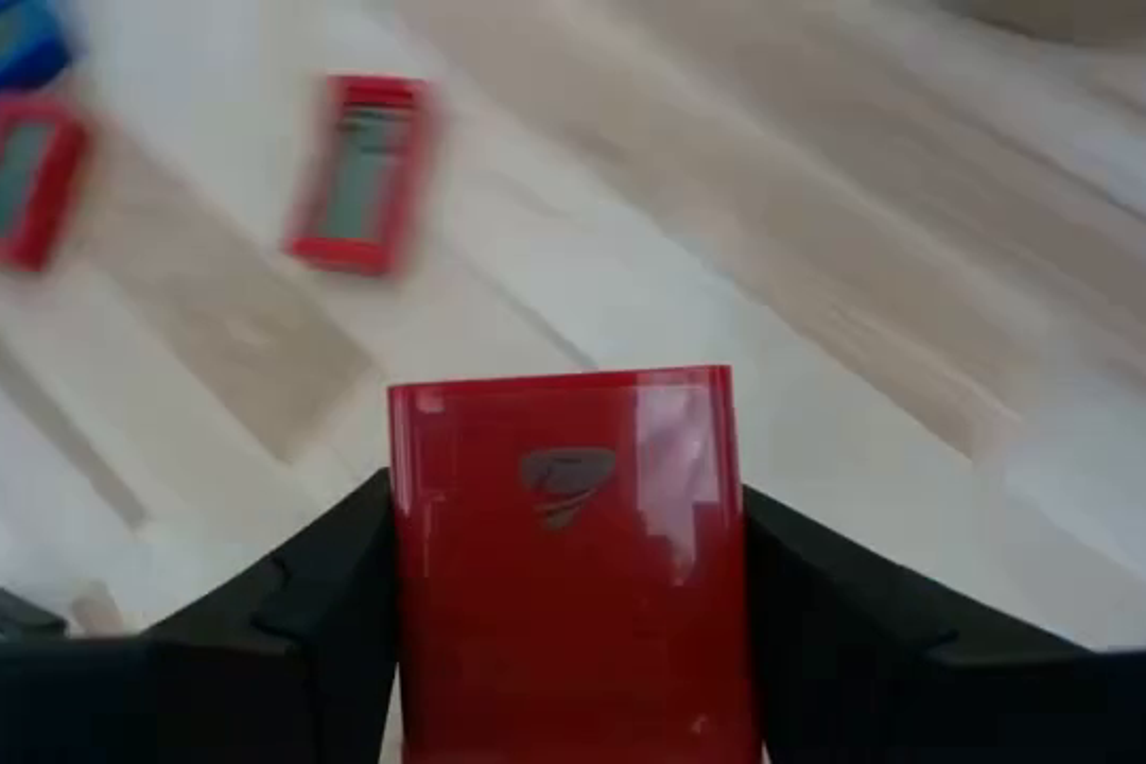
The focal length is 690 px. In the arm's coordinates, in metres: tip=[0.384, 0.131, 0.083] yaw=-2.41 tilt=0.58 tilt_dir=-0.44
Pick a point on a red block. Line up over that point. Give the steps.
Red block: pixel (574, 563)
Where the gripper would land: (563, 502)
Offset right in the image ≈ 0.005 m
Offset up in the image ≈ -0.008 m
Image right, in the arm's axes = (cos(yaw), sin(yaw)) = (cos(-2.41), sin(-2.41)) = (-0.744, -0.668)
Image up, in the arm's axes = (-sin(yaw), cos(yaw)) = (0.668, -0.744)
Move = offset right × image right + offset up × image up = 0.005 × (-0.744, -0.668) + (-0.008) × (0.668, -0.744) = (-0.009, 0.003) m
New position = tip + move = (0.384, 0.131) + (-0.009, 0.003) = (0.375, 0.134) m
Distance to move = √((-0.009)² + 0.003²) = 0.009 m
Lined up already (within 0.02 m)? 0.009 < 0.02, so yes
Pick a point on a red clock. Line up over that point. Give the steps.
Red clock: pixel (357, 175)
Where the gripper would land: (563, 502)
Offset right in the image ≈ -0.079 m
Offset up in the image ≈ 0.105 m
Image right, in the arm's axes = (cos(yaw), sin(yaw)) = (cos(-2.41), sin(-2.41)) = (-0.744, -0.668)
Image up, in the arm's axes = (-sin(yaw), cos(yaw)) = (0.668, -0.744)
Move = offset right × image right + offset up × image up = -0.079 × (-0.744, -0.668) + 0.105 × (0.668, -0.744) = (0.129, -0.025) m
New position = tip + move = (0.384, 0.131) + (0.129, -0.025) = (0.513, 0.106) m
Distance to move = √(0.129² + (-0.025)²) = 0.131 m
Lined up already (within 0.02 m)? 0.131 ≥ 0.02, so no
